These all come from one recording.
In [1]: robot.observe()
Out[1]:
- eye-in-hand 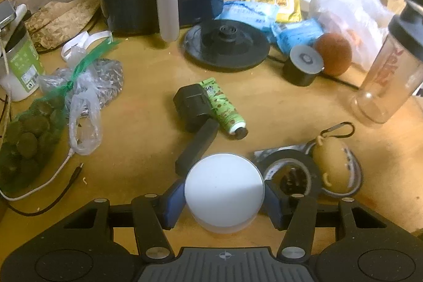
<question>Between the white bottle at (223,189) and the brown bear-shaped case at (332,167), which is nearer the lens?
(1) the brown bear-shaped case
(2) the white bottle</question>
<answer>(2)</answer>
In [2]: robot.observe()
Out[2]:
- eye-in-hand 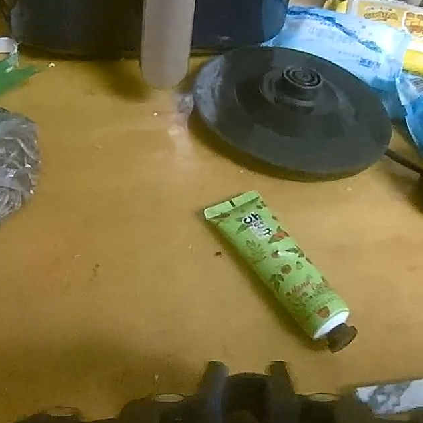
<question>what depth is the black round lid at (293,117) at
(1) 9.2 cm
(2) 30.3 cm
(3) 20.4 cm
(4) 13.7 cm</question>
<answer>(2)</answer>
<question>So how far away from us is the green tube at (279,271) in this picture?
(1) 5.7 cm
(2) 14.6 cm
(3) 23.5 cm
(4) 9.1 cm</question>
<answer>(3)</answer>
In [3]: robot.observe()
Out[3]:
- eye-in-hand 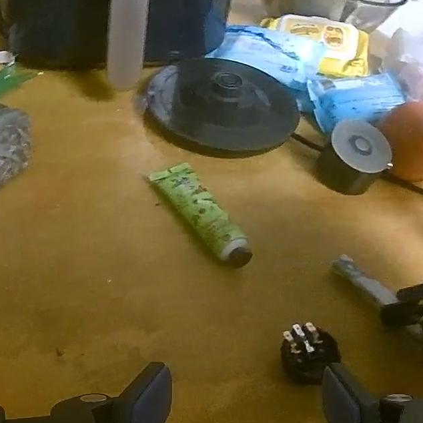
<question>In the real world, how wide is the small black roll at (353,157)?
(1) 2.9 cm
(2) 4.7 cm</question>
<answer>(2)</answer>
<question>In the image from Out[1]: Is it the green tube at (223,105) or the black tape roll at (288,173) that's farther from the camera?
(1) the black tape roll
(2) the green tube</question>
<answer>(2)</answer>
